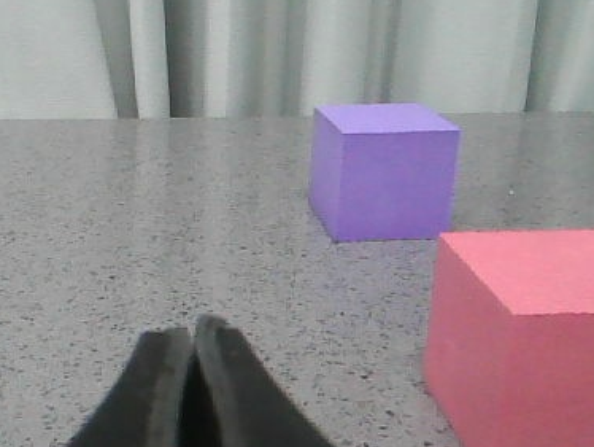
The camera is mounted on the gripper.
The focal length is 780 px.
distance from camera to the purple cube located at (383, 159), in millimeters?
The camera is 396 mm from the purple cube located at (383, 159).
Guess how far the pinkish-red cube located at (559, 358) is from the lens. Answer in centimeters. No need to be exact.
22 cm, roughly.
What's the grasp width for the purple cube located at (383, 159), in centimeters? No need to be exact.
About 8 cm across.
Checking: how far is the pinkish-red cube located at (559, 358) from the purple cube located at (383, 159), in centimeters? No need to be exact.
Somewhere around 18 cm.
